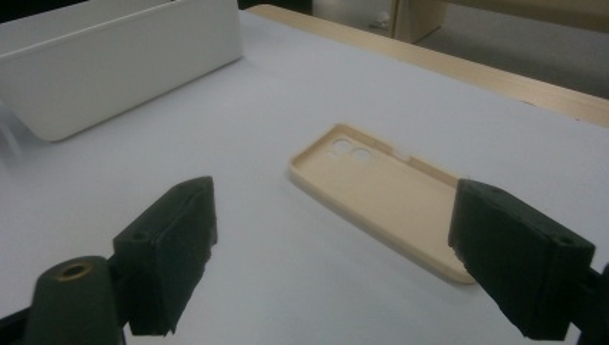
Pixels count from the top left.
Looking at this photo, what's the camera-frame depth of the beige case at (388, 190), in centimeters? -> It's about 25.3 centimeters away.
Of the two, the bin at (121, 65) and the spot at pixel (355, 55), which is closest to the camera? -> It looks like the bin at (121, 65) is nearer.
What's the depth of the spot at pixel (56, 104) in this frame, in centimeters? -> It's about 30.3 centimeters away.
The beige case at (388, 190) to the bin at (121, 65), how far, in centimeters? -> ~29.8 centimeters
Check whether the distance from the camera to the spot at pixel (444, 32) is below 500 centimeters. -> Yes
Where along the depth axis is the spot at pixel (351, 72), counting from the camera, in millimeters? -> It's 392 millimeters away.
